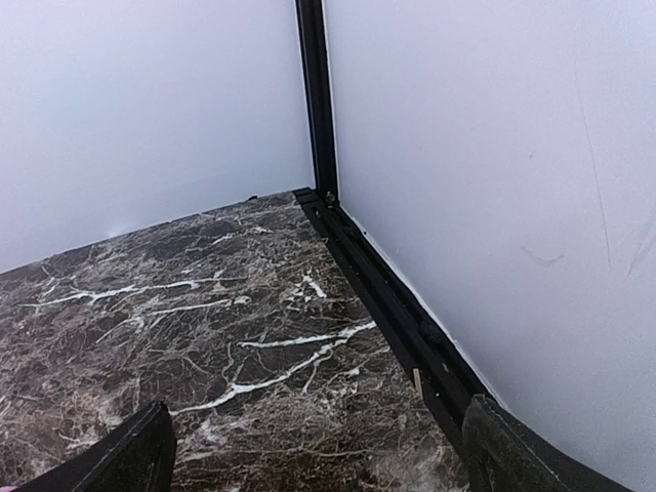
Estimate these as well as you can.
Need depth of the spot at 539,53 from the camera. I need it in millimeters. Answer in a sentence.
The spot at 539,53 has a depth from the camera of 144 mm.

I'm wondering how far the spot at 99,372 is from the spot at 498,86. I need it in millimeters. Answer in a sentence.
The direct distance between the spot at 498,86 and the spot at 99,372 works out to 385 mm.

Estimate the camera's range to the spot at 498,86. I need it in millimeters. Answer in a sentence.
The image puts the spot at 498,86 at a depth of 183 mm.

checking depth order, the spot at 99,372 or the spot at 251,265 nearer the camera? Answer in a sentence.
The spot at 99,372 and the spot at 251,265 differ in depth, and the closer of them is the spot at 99,372.

